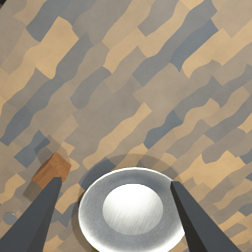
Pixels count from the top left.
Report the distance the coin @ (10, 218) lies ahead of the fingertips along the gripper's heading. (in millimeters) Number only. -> 157
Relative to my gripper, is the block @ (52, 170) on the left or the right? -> left
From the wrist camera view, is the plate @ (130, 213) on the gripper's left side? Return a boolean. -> false
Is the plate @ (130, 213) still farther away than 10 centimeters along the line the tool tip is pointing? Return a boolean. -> true
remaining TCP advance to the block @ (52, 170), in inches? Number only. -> 5.3
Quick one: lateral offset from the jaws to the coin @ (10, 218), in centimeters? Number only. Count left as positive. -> 18.5
